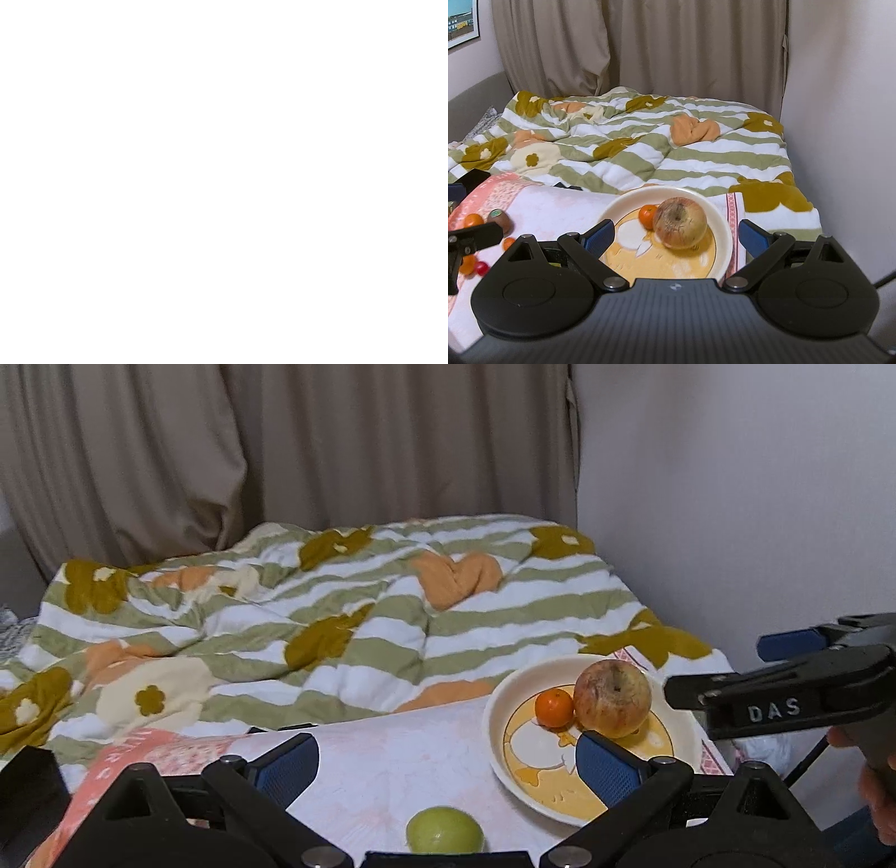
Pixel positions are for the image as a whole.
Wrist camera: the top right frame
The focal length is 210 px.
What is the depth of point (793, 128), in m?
0.973
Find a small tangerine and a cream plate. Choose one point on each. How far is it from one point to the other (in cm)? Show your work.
Small tangerine: at (647, 215), depth ≈ 30.3 cm
Cream plate: at (723, 223), depth ≈ 28.6 cm
Difference in the image plane ≈ 11.1 cm
Depth difference = 30.3 − 28.6 = 1.7 cm
Distance = √(difference in the image plane² + depth difference²) = √(11.1² + 1.7²) = 11.2 cm
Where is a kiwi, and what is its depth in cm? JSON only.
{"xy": [500, 219], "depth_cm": 28.4}
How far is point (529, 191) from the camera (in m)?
0.386
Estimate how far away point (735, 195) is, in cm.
38.2
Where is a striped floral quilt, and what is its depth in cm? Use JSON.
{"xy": [643, 145], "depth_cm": 75.4}
